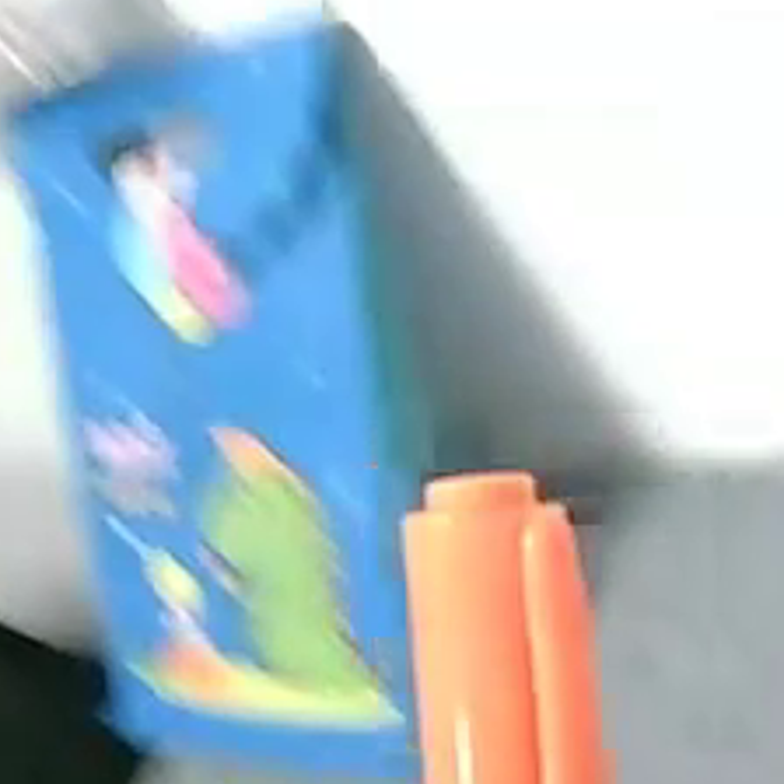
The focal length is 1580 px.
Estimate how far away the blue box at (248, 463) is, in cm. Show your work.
Real size ≈ 29.6 cm
Opposite edges: (173, 52), (303, 765)
Apparent size = sqrt((303 - 173)^2 + (765 - 52)^2) = 725 px
Distance = focal length * real size / apparent size = 1580 * 29.6 / 725 = 64.5 cm
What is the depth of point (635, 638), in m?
0.63
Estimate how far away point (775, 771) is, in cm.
53.0
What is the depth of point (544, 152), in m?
0.57
